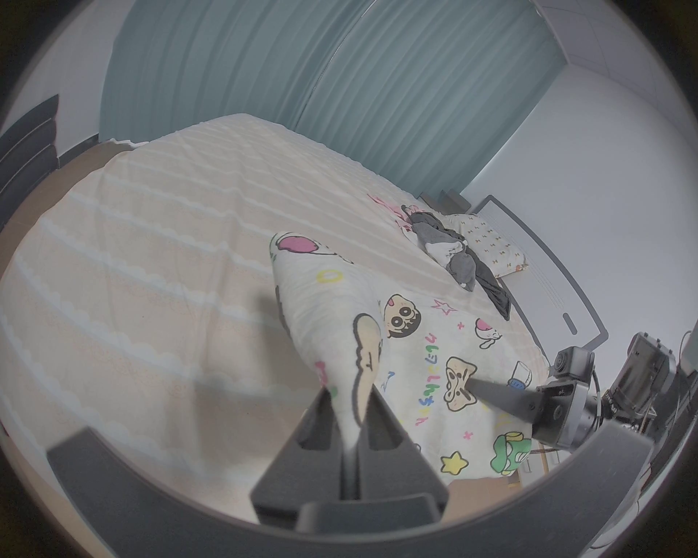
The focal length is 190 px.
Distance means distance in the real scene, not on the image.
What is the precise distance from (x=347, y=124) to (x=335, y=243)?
1.272m

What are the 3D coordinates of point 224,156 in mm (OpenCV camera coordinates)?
(-320, -318, 380)

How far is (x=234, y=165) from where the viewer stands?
1.228ft

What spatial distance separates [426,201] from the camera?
5.672ft

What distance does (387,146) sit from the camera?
1286 millimetres

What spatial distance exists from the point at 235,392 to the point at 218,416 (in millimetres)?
26

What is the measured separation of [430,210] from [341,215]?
1.120 metres

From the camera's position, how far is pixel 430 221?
70.6cm

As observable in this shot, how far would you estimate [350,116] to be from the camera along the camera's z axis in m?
1.067

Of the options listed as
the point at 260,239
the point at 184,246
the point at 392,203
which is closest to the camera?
the point at 184,246

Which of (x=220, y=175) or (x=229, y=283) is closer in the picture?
(x=229, y=283)

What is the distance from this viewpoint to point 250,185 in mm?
353

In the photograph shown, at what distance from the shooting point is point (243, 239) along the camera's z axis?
25.8 centimetres

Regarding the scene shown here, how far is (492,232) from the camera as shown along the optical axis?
49.81 inches

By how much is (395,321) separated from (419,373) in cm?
4.5

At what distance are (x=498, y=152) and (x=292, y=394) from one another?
94.13 inches

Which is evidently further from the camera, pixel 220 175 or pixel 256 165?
pixel 256 165

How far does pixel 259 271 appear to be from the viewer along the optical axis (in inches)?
9.45

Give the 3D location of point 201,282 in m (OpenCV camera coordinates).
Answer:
(-0.170, 0.003, 0.185)

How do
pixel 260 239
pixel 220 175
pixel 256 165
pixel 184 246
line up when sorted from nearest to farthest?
pixel 184 246, pixel 260 239, pixel 220 175, pixel 256 165

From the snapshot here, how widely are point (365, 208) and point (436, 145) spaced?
1360 millimetres

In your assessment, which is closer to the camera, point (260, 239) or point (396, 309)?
point (396, 309)

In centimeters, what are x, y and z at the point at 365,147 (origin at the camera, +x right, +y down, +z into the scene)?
(13.9, -101.5, 126.7)
